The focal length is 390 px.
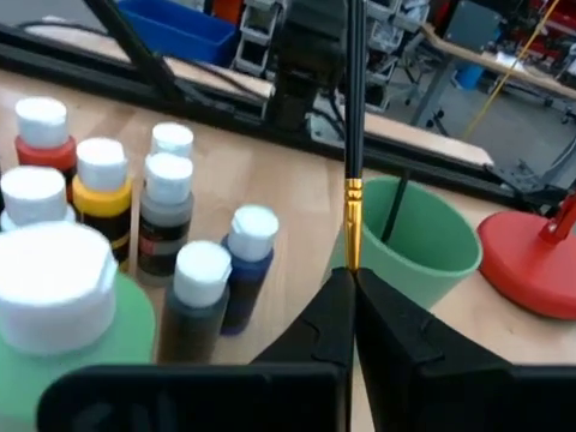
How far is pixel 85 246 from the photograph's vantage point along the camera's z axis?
101 mm

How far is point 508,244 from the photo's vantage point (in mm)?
411

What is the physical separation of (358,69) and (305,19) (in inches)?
13.33

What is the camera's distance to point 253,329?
0.937ft

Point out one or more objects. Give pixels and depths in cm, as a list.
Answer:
- larger green bottle (53, 324): 9.4 cm
- gold ferrule (352, 240): 10.7 cm
- green cup (413, 246): 27.0 cm
- thin dark stick (395, 204): 26.0 cm

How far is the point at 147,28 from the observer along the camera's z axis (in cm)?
184.1

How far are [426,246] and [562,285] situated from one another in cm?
22.0

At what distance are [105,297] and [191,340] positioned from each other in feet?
0.39

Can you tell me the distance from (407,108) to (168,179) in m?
3.08

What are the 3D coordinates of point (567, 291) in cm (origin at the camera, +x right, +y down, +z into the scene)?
(28.1, 7.6, 37.0)

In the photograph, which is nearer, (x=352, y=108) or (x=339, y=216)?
(x=352, y=108)

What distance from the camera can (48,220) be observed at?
20.2 cm

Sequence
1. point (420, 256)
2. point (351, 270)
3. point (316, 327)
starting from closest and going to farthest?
point (316, 327), point (351, 270), point (420, 256)

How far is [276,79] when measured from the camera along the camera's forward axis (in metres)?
0.45

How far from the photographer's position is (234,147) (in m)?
0.46

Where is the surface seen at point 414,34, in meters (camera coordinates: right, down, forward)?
(0.619, -0.884, 1.849)

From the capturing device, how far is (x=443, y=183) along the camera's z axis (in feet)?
1.71

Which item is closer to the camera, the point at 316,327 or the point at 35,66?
the point at 316,327
